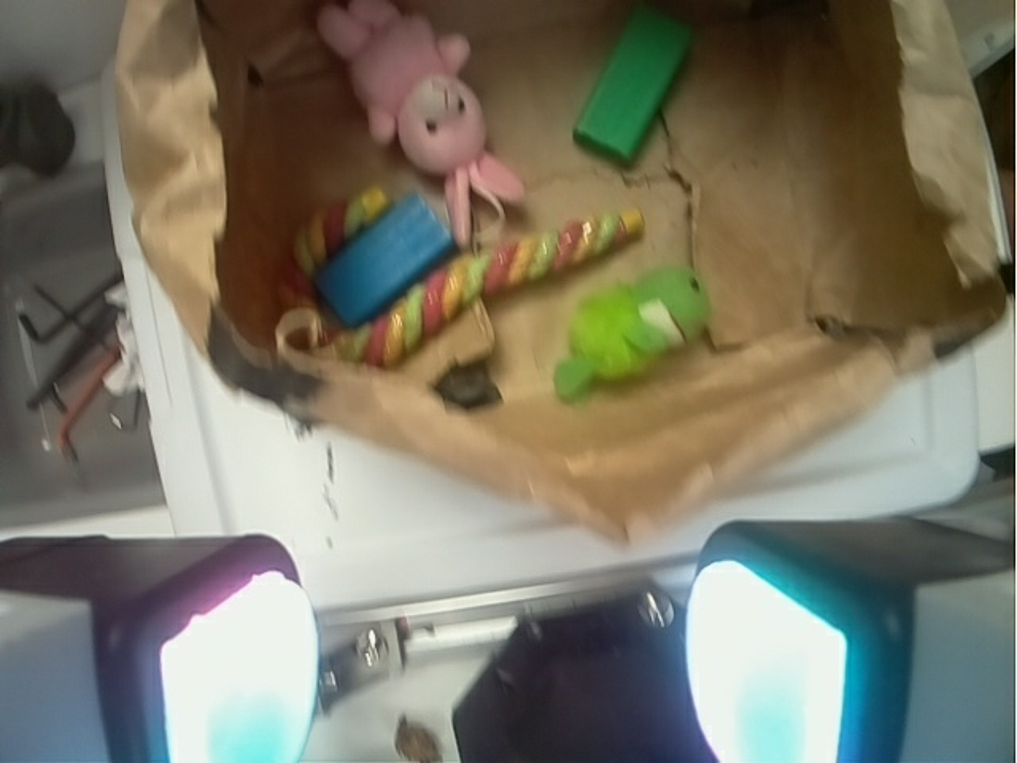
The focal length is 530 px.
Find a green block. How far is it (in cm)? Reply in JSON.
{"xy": [633, 83], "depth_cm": 22.0}
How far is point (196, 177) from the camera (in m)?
0.12
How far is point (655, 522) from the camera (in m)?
0.12
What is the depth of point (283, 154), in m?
0.23
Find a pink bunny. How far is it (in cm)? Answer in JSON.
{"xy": [423, 97], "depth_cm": 19.8}
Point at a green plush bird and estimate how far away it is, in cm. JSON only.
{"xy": [633, 326], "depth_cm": 20.8}
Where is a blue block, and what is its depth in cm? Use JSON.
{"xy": [383, 258], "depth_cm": 22.4}
